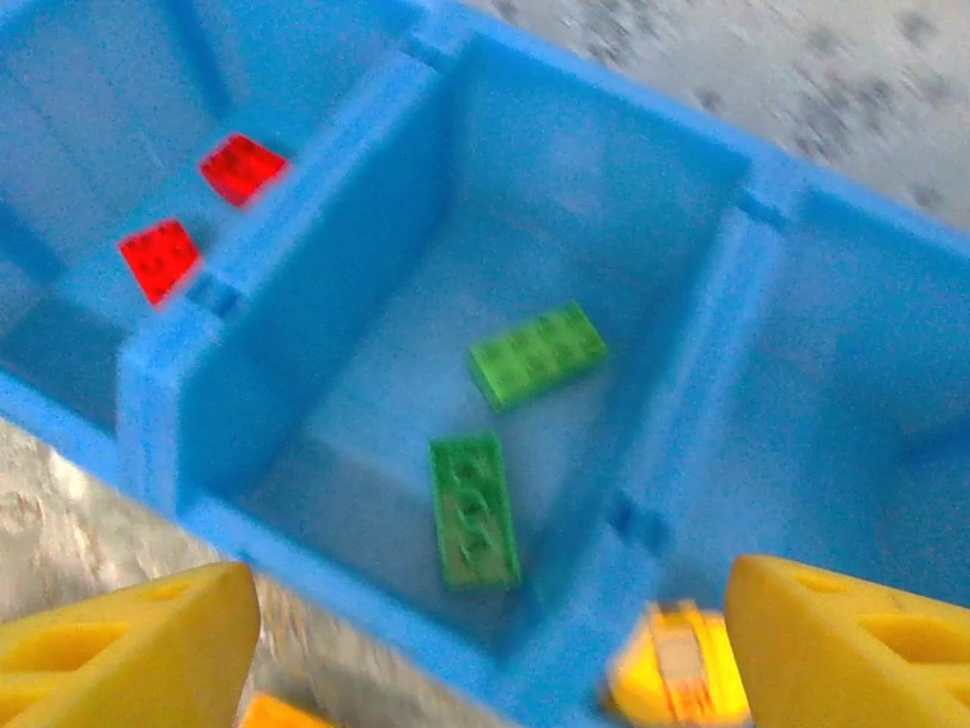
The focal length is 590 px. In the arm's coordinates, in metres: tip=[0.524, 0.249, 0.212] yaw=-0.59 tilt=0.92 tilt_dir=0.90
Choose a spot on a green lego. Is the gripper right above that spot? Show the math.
Green lego: at (473, 514)
Where the gripper would land: (453, 632)
Error right in the picture: about 0.010 m
Error up in the picture: about 0.049 m
Picture right, in the arm's axes = (cos(yaw), sin(yaw)) = (cos(-0.59), sin(-0.59)) = (0.831, -0.556)
Picture up, in the arm's axes = (-sin(yaw), cos(yaw)) = (0.556, 0.831)
Move = error right * picture right + error up * picture up = 0.010 * (0.831, -0.556) + 0.049 * (0.556, 0.831) = (0.036, 0.035) m
Target = tip + move = (0.524, 0.249) + (0.036, 0.035) = (0.560, 0.284) m
Distance to move = sqrt(0.036^2 + 0.035^2) = 0.050 m
Lined up (within 0.02 m)? 0.050 >= 0.02, so no
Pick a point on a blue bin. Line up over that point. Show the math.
Blue bin: at (482, 181)
Where the gripper would land: (453, 632)
Error right in the picture: about 0.013 m
Error up in the picture: about 0.227 m
Picture right, in the arm's axes = (cos(yaw), sin(yaw)) = (cos(-0.59), sin(-0.59)) = (0.831, -0.556)
Picture up, in the arm's axes = (-sin(yaw), cos(yaw)) = (0.556, 0.831)
Move = error right * picture right + error up * picture up = 0.013 * (0.831, -0.556) + 0.227 * (0.556, 0.831) = (0.137, 0.181) m
Target = tip + move = (0.524, 0.249) + (0.137, 0.181) = (0.661, 0.430) m
Distance to move = sqrt(0.137^2 + 0.181^2) = 0.227 m
Lined up before moving (within 0.02 m)? 0.227 >= 0.02, so no
